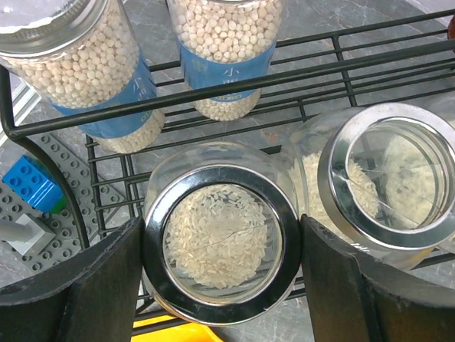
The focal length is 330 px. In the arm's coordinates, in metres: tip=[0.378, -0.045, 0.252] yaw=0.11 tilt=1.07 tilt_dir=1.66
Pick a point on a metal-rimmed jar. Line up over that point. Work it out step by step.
Metal-rimmed jar: pixel (221, 247)
Going straight down, the gripper lands at: (223, 227)
Error right in the image ≈ -0.001 m
Error up in the image ≈ -0.009 m
Image right, in the arm's axes = (cos(yaw), sin(yaw)) = (cos(0.11), sin(0.11)) = (0.994, 0.110)
Image up, in the arm's axes = (-sin(yaw), cos(yaw)) = (-0.110, 0.994)
Move = error right × image right + error up × image up = -0.001 × (0.994, 0.110) + (-0.009) × (-0.110, 0.994) = (0.000, -0.009) m
New position = tip + move = (0.378, -0.045) + (0.000, -0.009) = (0.378, -0.054) m
Length of the move = √(0.000² + (-0.009)²) = 0.009 m
Already lined up (within 0.02 m)? 0.009 < 0.02, so yes
